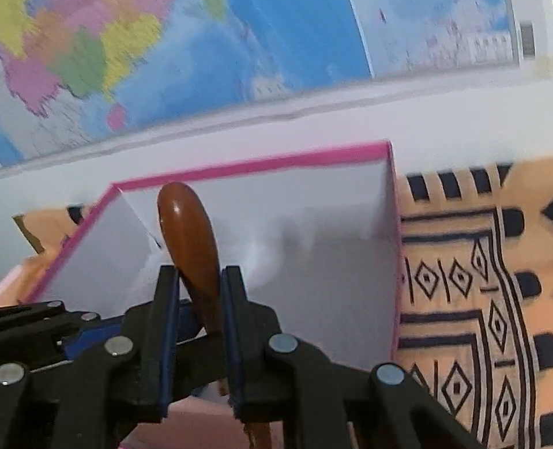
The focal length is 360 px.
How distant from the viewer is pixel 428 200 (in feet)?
0.953

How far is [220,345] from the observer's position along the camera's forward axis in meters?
0.117

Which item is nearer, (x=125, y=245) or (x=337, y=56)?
(x=337, y=56)

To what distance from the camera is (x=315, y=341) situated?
274 mm

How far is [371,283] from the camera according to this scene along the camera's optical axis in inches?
11.69

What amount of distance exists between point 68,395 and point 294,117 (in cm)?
28.6

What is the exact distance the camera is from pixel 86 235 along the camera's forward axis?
0.322 metres

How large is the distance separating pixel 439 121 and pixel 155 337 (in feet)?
0.912

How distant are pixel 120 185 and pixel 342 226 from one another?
23.7cm

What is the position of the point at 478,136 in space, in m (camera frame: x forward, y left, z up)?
(0.267, -0.181, 0.068)

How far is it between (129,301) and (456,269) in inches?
13.22

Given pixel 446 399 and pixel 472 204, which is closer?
pixel 446 399

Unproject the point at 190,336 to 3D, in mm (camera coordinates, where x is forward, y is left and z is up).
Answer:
(145, 35, -49)

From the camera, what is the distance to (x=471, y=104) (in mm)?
251

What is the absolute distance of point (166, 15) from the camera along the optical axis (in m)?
0.261

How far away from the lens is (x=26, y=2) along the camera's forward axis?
0.267m

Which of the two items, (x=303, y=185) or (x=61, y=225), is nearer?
(x=303, y=185)

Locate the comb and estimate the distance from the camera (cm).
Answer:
(192, 252), 11.4 cm
